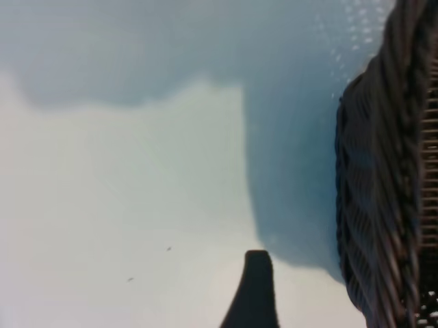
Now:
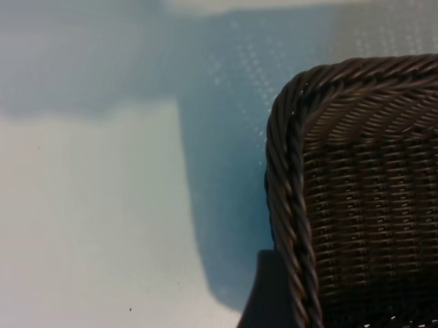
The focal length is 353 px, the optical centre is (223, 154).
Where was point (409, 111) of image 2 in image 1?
out of view
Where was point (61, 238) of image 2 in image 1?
[81, 174]
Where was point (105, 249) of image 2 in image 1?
[138, 193]
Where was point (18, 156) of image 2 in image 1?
[27, 57]
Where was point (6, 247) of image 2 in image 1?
[9, 178]
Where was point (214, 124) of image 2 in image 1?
[291, 40]
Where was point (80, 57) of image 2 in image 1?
out of view
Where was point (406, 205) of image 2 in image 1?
out of view
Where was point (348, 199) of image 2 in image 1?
out of view
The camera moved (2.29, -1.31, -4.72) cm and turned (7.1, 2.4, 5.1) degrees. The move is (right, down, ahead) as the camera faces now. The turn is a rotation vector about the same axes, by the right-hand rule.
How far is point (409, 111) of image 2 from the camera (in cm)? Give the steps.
In image 1: out of view, so can't triangulate
Depth ≈ 18.7 cm
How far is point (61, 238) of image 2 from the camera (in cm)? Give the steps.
In image 1: (81, 174)
Lens distortion: small
Corrected for the turn = (81, 174) rotated by (-7.1, -2.4, -5.1) degrees = (65, 233)
Disparity in y = 233 − 238 = -5 px, too small to triangulate
Depth ≈ 17.3 cm
